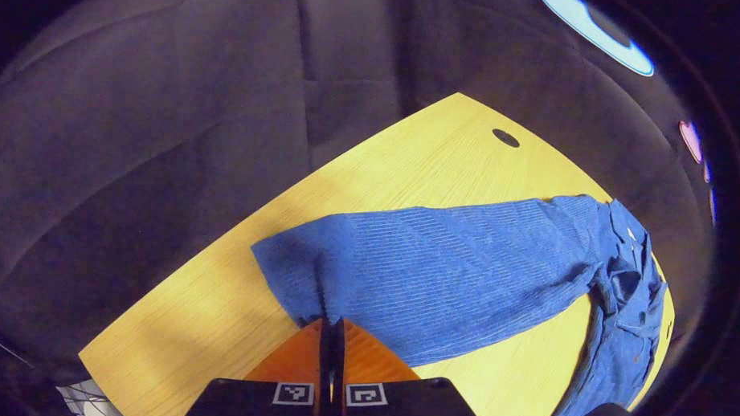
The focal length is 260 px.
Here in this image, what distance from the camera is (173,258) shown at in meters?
0.506

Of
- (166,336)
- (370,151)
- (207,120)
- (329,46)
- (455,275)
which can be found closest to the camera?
(166,336)

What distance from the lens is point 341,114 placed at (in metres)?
0.705

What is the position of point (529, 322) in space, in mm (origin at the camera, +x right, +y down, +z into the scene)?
(141, 102, 167)

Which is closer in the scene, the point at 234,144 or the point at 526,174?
the point at 526,174

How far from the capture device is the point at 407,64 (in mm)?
568

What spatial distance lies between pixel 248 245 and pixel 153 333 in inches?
4.59

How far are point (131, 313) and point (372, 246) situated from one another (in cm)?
21.3

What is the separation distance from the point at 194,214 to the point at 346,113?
52.0cm

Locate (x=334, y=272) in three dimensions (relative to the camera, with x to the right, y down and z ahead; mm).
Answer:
(-25, 53, 178)

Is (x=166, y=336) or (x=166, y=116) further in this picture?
(x=166, y=116)

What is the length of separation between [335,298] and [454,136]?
1.032 feet

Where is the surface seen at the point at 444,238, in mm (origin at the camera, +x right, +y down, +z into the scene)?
(67, 30, 220)

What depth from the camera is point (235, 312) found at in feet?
0.480

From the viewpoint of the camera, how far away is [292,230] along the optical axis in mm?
198

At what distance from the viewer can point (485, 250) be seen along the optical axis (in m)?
0.222

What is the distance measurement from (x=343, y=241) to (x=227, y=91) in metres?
0.462

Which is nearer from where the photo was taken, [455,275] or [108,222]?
[455,275]

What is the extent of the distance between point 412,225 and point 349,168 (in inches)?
3.93

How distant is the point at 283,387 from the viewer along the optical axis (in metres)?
0.063

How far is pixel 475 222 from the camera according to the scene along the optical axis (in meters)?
0.244

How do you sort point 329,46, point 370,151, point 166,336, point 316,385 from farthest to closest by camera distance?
point 329,46
point 370,151
point 166,336
point 316,385

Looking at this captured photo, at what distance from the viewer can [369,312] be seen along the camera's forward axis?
0.164 meters
